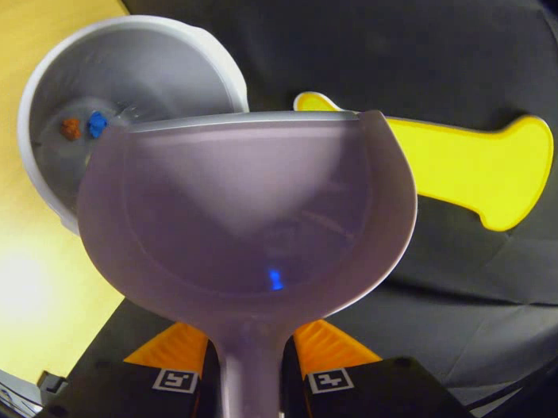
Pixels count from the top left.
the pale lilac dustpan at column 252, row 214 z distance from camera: 165 mm
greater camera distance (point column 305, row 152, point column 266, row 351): Point column 305, row 152
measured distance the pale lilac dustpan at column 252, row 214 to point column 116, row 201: 97 mm
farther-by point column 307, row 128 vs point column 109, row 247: 41 mm
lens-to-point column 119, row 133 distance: 149 mm
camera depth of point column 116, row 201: 151 mm
